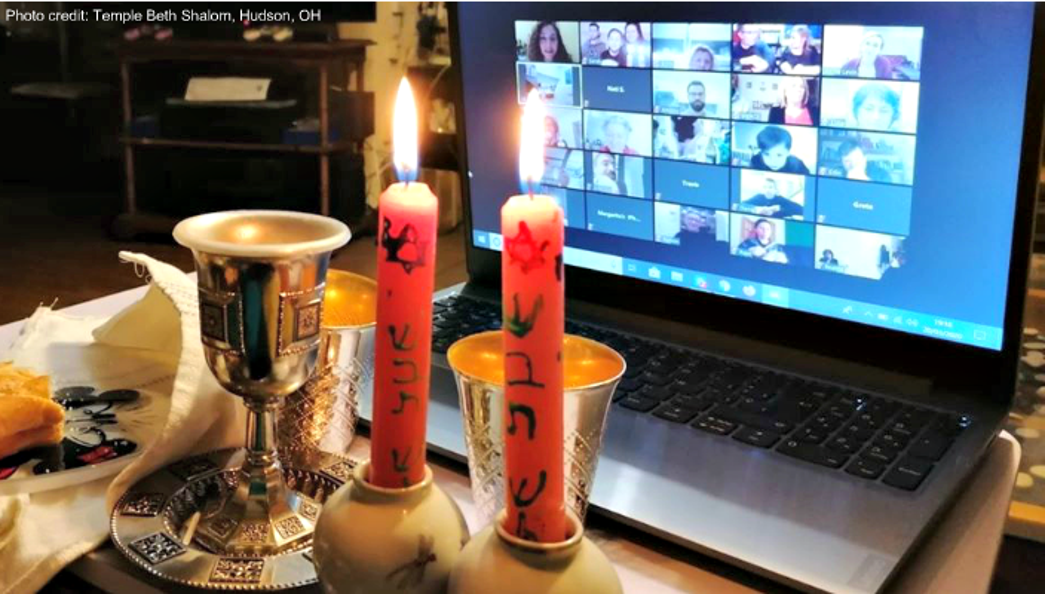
dist the silver kiddush cup at (260, 354) to the gold-toned cup at (333, 374) (centimetres): 9
further back: the decorative silver tray at (178, 517) or the laptop keyboard at (753, 403): laptop keyboard
front-most of the red candle at (532, 349), the silver kiddush cup at (260, 354): red candle
the spot at (958, 297) depth estimate (centimetres): 78
direct distance the red candle at (532, 349)–the decorative silver tray at (178, 517) (centimetres): 21
depth at the gold-toned cup at (333, 374) (centimetres): 69
the laptop keyboard at (753, 403) / the spot at (726, 441) distance (centimetres): 5
the spot at (919, 171) z distance from camera (centimetres): 78
